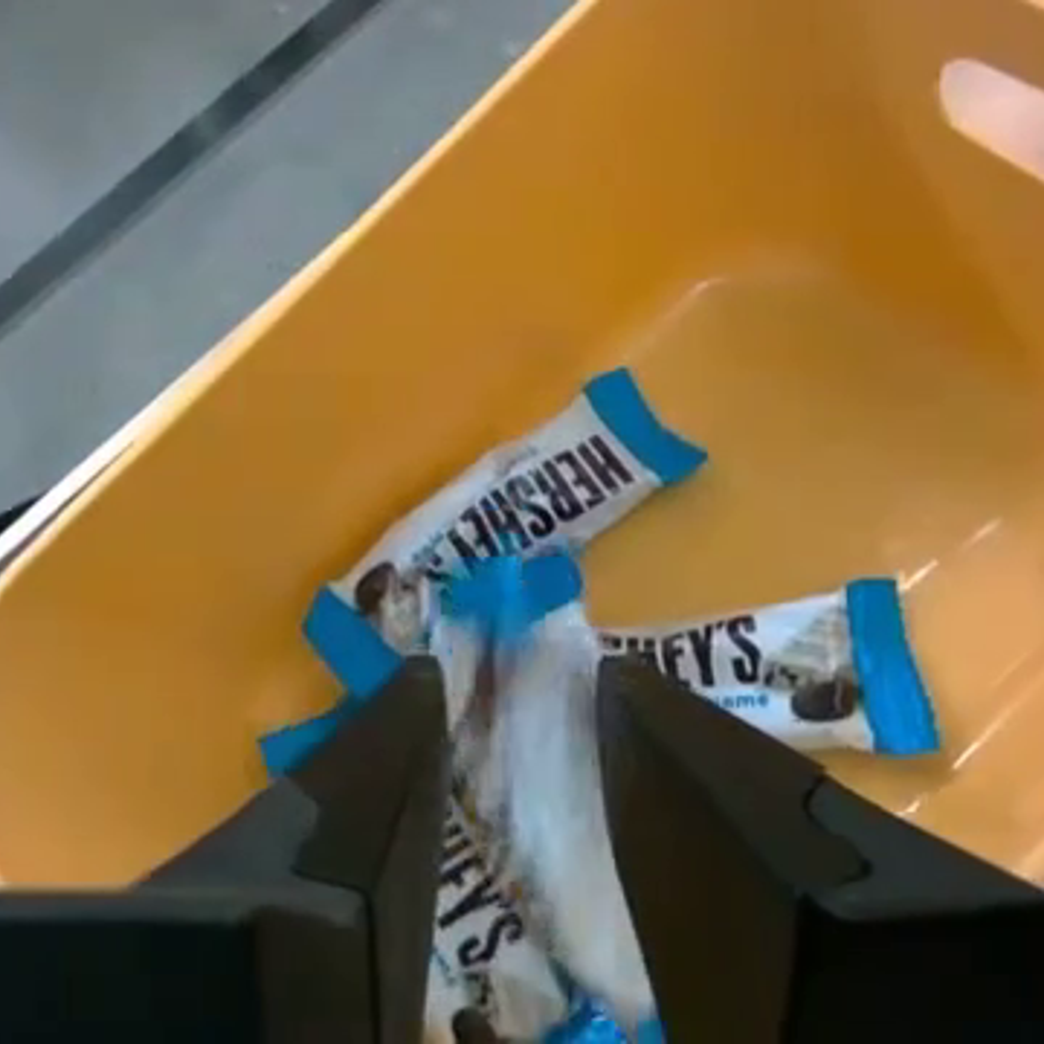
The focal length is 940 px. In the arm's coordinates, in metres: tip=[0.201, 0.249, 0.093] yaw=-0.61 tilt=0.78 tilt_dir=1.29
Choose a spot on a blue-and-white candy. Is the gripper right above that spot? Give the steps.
Blue-and-white candy: at (500, 784)
Spot straight below the gripper: (626, 779)
Error right in the image ≈ -0.022 m
Error up in the image ≈ -0.002 m
Image right, in the arm's axes = (cos(yaw), sin(yaw)) = (cos(-0.61), sin(-0.61)) = (0.820, -0.573)
Image up, in the arm's axes = (-sin(yaw), cos(yaw)) = (0.573, 0.820)
Move = error right × image right + error up × image up = -0.022 × (0.820, -0.573) + (-0.002) × (0.573, 0.820) = (-0.019, 0.011) m
Target = tip + move = (0.201, 0.249) + (-0.019, 0.011) = (0.182, 0.260) m
Length of the move = √((-0.019)² + 0.011²) = 0.022 m
Lined up (within 0.02 m)? 0.022 ≥ 0.02, so no
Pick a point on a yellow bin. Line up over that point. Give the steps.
Yellow bin: at (369, 378)
Spot straight below the gripper: (626, 779)
Error right in the image ≈ -0.037 m
Error up in the image ≈ 0.070 m
Image right, in the arm's axes = (cos(yaw), sin(yaw)) = (cos(-0.61), sin(-0.61)) = (0.820, -0.573)
Image up, in the arm's axes = (-sin(yaw), cos(yaw)) = (0.573, 0.820)
Move = error right × image right + error up × image up = -0.037 × (0.820, -0.573) + 0.070 × (0.573, 0.820) = (0.010, 0.079) m
Target = tip + move = (0.201, 0.249) + (0.010, 0.079) = (0.211, 0.328) m
Length of the move = √(0.010² + 0.079²) = 0.080 m
Lined up before the move (within 0.02 m)? 0.080 ≥ 0.02, so no
